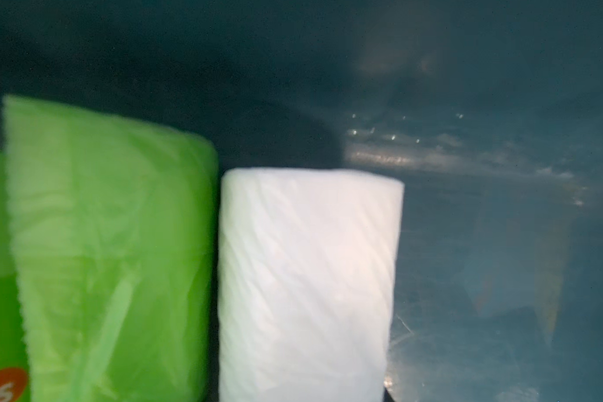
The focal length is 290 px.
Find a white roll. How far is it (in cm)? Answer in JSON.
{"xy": [309, 227], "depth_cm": 6.0}
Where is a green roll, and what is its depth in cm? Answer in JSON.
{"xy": [125, 333], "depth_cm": 6.0}
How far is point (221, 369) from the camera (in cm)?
6.7
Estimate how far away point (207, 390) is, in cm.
8.4
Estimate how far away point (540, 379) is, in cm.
11.4
